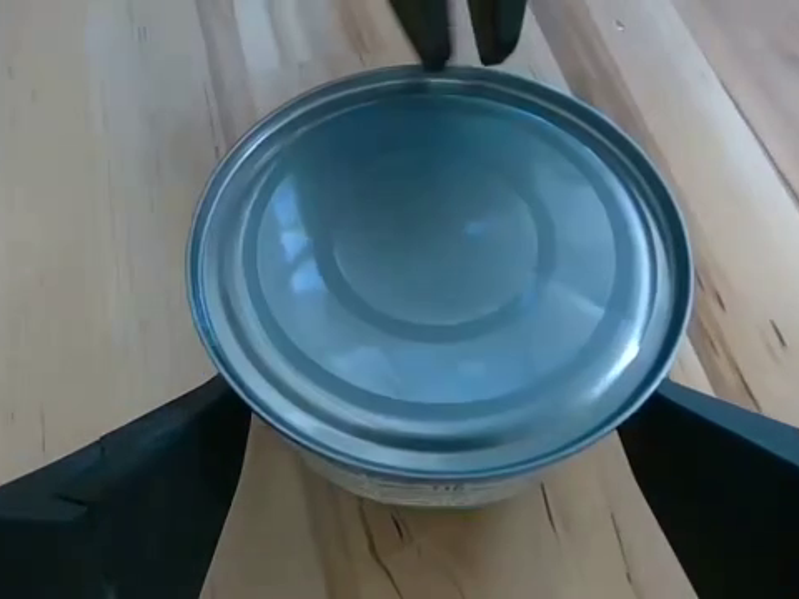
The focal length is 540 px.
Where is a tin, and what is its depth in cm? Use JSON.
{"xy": [438, 260], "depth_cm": 9.2}
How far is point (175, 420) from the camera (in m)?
0.081
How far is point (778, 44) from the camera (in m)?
0.161
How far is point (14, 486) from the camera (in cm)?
6.2
